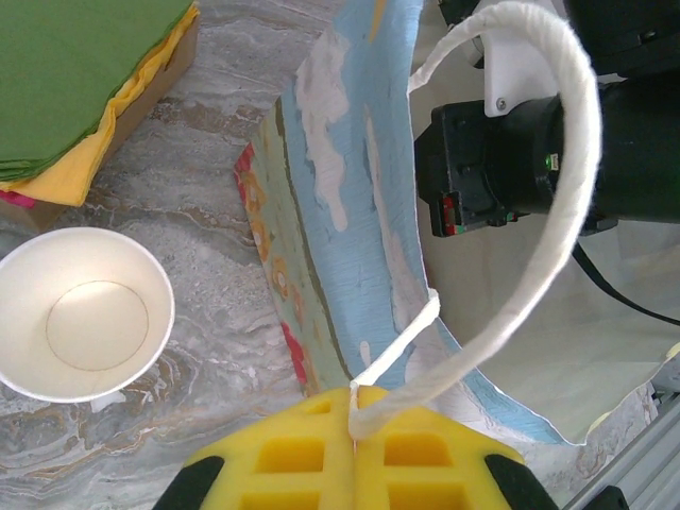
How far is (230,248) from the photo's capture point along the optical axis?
35.8 centimetres

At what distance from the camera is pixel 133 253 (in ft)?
0.79

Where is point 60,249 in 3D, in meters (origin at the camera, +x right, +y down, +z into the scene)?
(-0.156, -0.004, 0.226)

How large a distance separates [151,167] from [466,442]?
0.35 metres

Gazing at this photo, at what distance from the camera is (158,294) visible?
0.837 feet

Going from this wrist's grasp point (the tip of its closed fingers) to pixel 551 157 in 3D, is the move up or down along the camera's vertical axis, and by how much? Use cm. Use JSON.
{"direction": "up", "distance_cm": 7.7}

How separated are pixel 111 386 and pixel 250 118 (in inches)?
10.59

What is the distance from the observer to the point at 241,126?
15.32 inches

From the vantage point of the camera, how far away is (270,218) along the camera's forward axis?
30.2 centimetres

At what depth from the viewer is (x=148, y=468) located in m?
0.29

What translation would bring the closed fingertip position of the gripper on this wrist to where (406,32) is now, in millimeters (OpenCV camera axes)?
(18, -104, 36)

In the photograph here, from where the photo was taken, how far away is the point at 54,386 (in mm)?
216

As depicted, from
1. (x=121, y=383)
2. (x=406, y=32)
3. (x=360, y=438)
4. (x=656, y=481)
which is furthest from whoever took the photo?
(x=656, y=481)

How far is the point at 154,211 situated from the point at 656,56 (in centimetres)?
33.0

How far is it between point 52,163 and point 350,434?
0.895 ft

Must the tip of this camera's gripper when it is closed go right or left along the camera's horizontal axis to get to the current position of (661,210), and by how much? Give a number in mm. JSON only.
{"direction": "right", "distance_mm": 112}

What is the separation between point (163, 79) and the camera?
0.33 m

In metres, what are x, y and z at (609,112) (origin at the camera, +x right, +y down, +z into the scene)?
(0.100, -0.054, 0.155)

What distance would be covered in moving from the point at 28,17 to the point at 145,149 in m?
0.11

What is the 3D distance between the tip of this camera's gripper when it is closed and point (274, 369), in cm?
27.1

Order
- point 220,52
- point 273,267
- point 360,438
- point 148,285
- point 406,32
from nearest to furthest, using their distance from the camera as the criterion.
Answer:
1. point 360,438
2. point 406,32
3. point 148,285
4. point 273,267
5. point 220,52

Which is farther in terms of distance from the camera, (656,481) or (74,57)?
(656,481)

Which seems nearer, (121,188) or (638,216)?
(638,216)

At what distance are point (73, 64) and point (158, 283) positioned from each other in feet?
0.55

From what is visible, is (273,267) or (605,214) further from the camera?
(273,267)

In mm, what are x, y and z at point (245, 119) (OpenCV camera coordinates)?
(-94, -129, 393)

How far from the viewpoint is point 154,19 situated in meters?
0.31
